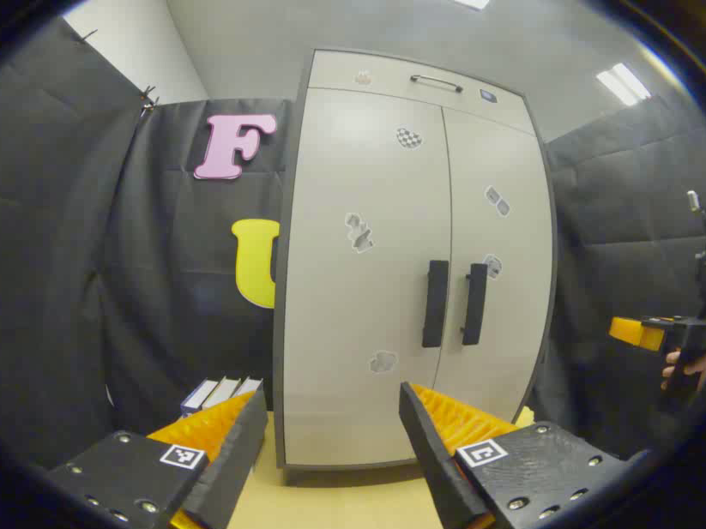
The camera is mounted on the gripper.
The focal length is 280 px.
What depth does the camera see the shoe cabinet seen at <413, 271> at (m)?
0.418 m

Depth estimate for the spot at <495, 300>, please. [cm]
44.4 cm

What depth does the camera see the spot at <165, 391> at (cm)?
72.2 cm

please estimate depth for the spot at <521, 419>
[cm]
58.2 cm

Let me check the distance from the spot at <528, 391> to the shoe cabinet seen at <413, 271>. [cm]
45.3 cm

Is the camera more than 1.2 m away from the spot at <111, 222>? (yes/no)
No

